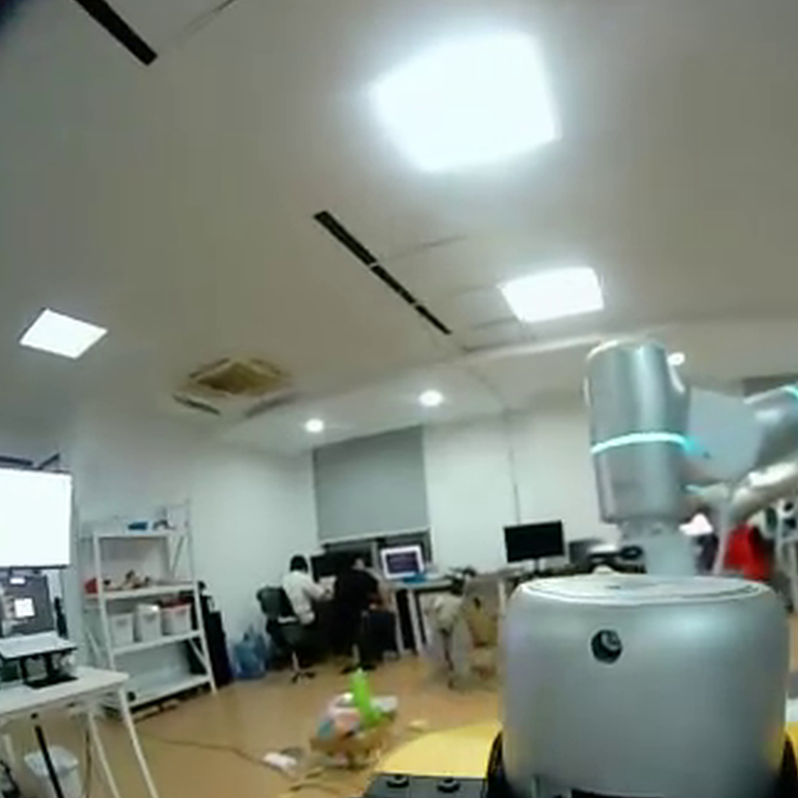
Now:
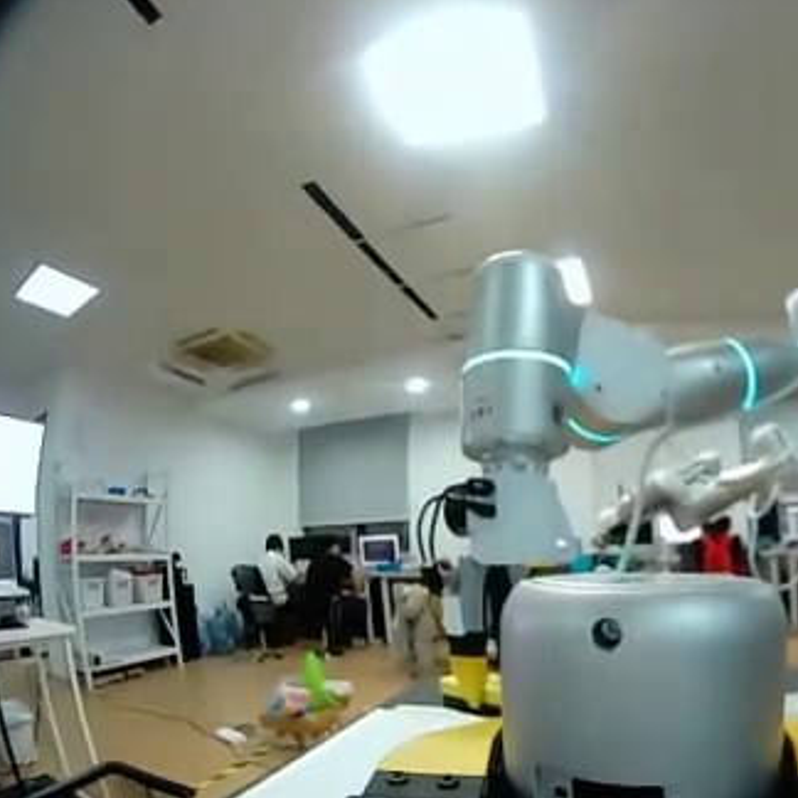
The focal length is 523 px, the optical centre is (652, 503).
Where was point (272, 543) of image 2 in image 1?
[296, 563]
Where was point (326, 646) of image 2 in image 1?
[358, 661]
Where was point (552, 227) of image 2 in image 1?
[564, 240]
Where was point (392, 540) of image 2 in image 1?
[415, 551]
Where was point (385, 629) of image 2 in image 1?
[415, 640]
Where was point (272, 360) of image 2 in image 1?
[286, 384]
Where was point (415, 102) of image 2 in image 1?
[426, 129]
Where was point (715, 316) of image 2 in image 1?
[723, 313]
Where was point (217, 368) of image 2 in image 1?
[231, 395]
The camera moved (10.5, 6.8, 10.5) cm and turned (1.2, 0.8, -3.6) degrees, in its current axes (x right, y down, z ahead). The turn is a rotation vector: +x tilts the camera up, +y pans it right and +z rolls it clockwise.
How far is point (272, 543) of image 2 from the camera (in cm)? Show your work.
Same point in image 1: (296, 563)
Lens distortion: too large to triangulate
Depth by eye ≈ 433.5 cm
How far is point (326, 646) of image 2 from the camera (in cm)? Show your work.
Same point in image 1: (358, 661)
Lens distortion: too large to triangulate
Depth by eye ≈ 399.8 cm
